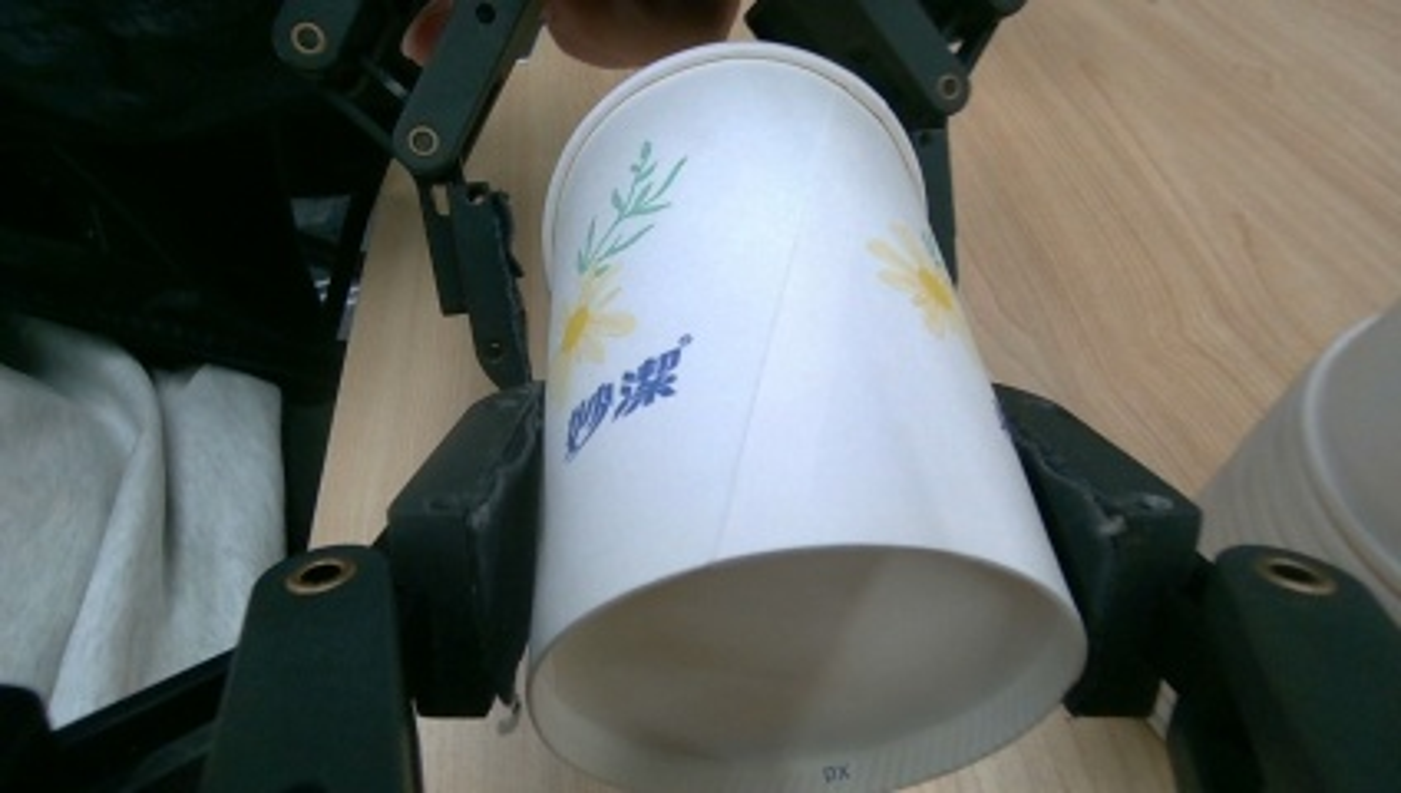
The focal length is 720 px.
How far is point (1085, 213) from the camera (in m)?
0.279
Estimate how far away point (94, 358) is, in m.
0.286
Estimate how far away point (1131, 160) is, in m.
0.292
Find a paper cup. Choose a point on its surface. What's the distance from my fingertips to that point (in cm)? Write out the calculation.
Where the fingertips would meet: pixel (755, 438), depth ≈ 11.2 cm
Paper cup: pixel (811, 636), depth ≈ 7.2 cm
Forward = object depth - fingertip depth = 7.2 - 11.2 = -4.0 cm
Right of the fingertips ≈ 0.2 cm
Down from the fingertips ≈ 1.7 cm
Straight-line distance = √(forward² + right² + down²) = √((-4.0)² + 0.2² + 1.7²) = 4.4 cm
